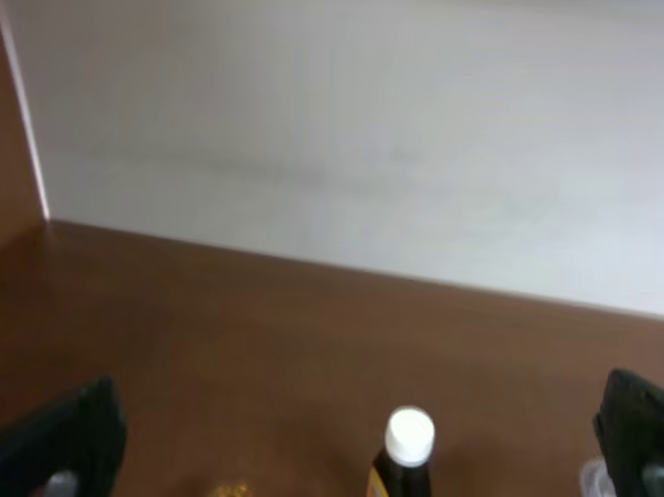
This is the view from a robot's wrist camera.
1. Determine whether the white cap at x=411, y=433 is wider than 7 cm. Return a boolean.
false
